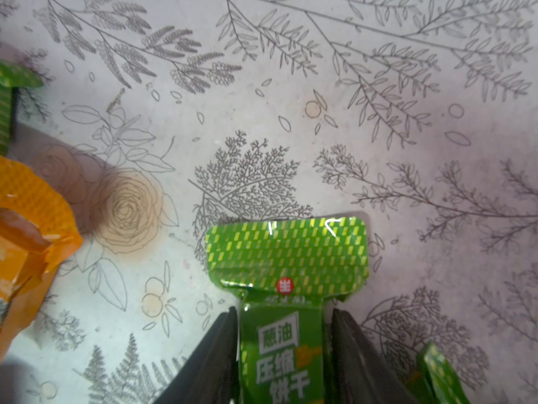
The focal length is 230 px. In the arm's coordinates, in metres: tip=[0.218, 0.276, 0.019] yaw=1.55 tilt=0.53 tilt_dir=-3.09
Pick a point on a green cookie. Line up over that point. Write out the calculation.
Green cookie: at (287, 251)
Where the gripper would land: (283, 327)
Offset right in the picture ≈ 0.001 m
Offset up in the picture ≈ 0.029 m
Picture right, in the arm's axes = (cos(yaw), sin(yaw)) = (cos(1.55), sin(1.55)) = (0.021, 1.000)
Picture up, in the arm's axes = (-sin(yaw), cos(yaw)) = (-1.000, 0.021)
Move = offset right · picture right + offset up · picture up = 0.001 · (0.021, 1.000) + 0.029 · (-1.000, 0.021) = (-0.029, 0.002) m
New position = tip + move = (0.218, 0.276) + (-0.029, 0.002) = (0.189, 0.278) m
Distance to move = √((-0.029)² + 0.002²) = 0.029 m
Lined up before the move (within 0.02 m)? 0.029 ≥ 0.02, so no
